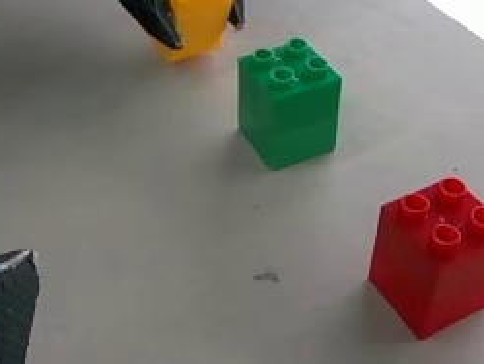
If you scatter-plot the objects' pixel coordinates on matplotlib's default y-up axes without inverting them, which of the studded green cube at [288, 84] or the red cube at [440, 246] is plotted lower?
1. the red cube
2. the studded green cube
2
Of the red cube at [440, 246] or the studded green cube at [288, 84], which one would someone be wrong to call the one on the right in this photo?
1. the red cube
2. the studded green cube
2
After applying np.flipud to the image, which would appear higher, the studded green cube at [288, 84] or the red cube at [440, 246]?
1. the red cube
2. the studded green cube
1
